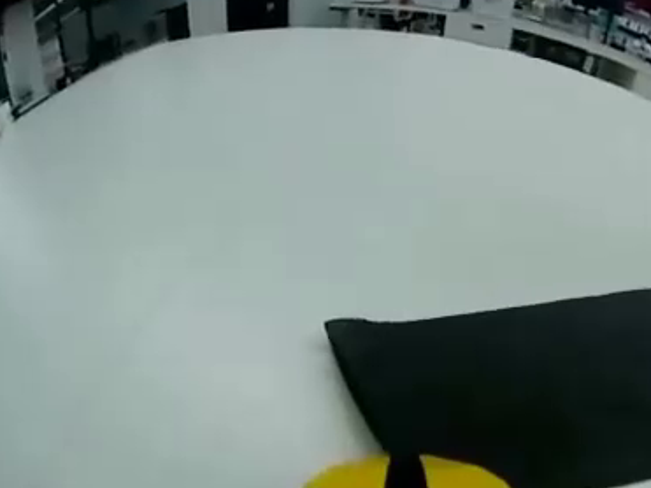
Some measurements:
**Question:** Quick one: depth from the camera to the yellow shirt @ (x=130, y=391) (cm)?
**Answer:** Can't see any yellow shirt.

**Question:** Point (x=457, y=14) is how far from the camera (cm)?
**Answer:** 179.6 cm.

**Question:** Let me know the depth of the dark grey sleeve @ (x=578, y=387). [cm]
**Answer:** 13.2 cm.

